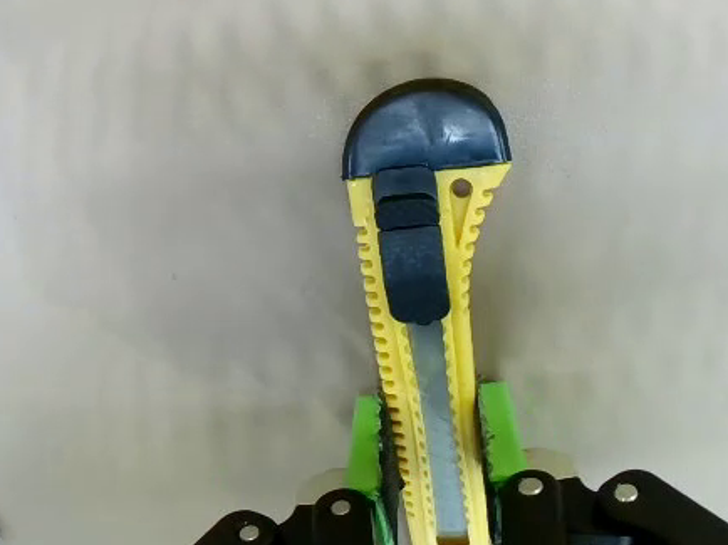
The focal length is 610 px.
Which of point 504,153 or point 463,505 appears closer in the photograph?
point 504,153

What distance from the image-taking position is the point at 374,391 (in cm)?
16.0

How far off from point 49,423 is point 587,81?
0.189 m

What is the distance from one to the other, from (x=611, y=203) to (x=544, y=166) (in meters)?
0.019

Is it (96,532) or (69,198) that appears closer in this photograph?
(69,198)

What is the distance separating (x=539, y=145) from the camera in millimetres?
135

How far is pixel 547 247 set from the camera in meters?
0.143

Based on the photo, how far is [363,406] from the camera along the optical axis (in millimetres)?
140

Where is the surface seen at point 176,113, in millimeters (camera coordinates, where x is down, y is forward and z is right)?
(-38, 141, -46)

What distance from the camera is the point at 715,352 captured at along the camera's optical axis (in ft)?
0.484

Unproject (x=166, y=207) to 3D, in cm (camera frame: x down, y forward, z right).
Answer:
(-1.6, 14.9, -5.0)

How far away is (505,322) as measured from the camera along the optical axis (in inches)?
5.91

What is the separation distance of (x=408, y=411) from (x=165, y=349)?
0.071 m

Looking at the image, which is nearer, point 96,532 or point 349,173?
point 349,173

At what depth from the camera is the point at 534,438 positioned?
16.1 cm

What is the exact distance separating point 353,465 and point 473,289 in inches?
2.13

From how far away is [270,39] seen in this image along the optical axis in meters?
0.133

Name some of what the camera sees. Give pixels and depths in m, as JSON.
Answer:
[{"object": "yellow-and-black utility knife", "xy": [425, 311], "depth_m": 0.127}]
